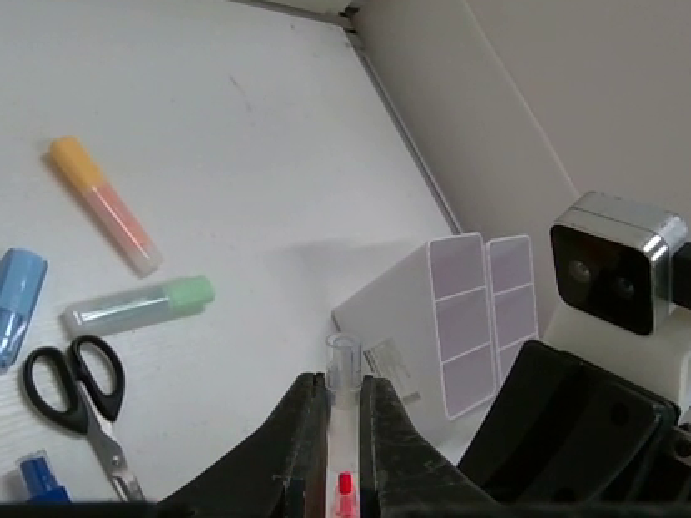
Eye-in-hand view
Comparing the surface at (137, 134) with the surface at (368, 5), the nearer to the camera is the surface at (137, 134).
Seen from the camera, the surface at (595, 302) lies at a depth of 23 cm.
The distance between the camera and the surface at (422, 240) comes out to 81 cm.
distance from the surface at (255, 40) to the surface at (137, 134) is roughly 25 cm
